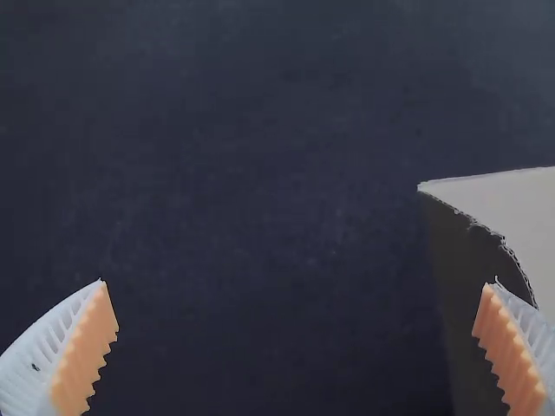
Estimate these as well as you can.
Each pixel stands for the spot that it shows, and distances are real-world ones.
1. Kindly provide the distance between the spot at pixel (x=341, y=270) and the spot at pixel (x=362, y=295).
0.022 metres
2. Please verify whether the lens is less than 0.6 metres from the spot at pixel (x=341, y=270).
yes
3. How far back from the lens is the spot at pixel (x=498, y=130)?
0.423 metres
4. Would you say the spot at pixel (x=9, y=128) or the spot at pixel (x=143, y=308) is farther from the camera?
the spot at pixel (x=9, y=128)
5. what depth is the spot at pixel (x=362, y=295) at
0.315 metres
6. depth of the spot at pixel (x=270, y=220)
0.342 metres
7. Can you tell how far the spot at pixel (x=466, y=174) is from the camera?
0.385 metres
